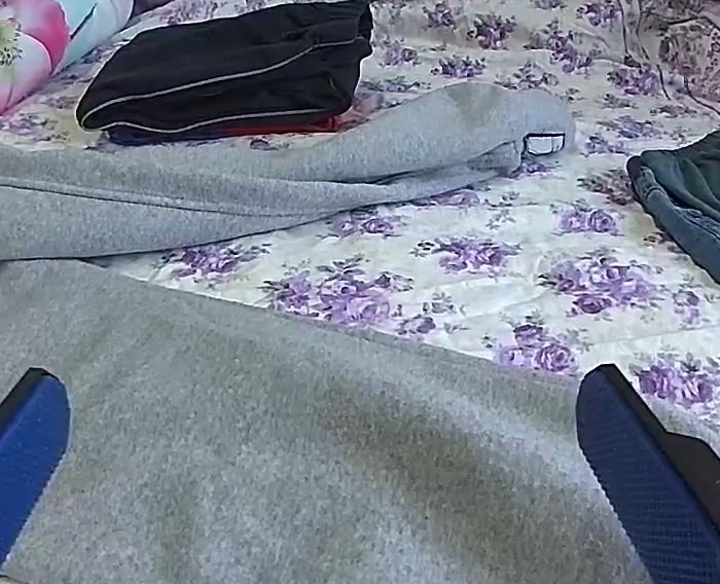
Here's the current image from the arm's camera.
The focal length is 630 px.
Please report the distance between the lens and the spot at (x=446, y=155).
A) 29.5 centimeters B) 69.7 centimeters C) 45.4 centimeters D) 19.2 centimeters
C) 45.4 centimeters
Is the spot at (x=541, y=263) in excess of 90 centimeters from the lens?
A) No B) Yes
A) No
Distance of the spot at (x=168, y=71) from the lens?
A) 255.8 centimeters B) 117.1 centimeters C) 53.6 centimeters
C) 53.6 centimeters
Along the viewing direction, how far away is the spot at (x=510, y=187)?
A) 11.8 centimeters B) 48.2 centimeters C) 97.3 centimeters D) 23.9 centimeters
B) 48.2 centimeters
